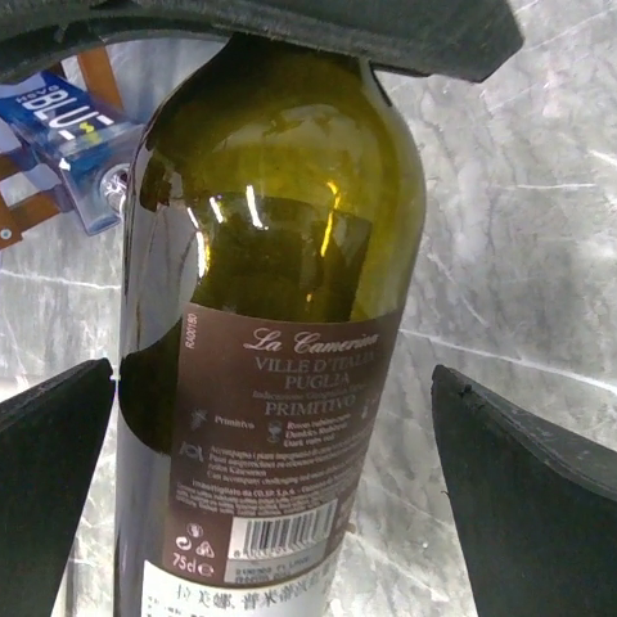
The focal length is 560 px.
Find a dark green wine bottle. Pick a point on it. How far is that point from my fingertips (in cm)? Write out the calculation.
Where the fingertips would meet: at (270, 377), depth ≈ 14.9 cm
Dark green wine bottle: at (277, 198), depth ≈ 11.2 cm
Forward = object depth − fingertip depth = 11.2 − 14.9 = -3.7 cm
Right of the fingertips ≈ 0.3 cm
Down from the fingertips ≈ -4.0 cm
Straight-line distance = √(forward² + right² + down²) = √((-3.7)² + 0.3² + (-4.0)²) = 5.5 cm
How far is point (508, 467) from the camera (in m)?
0.097
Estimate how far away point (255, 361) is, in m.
0.119
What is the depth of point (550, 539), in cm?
8.1
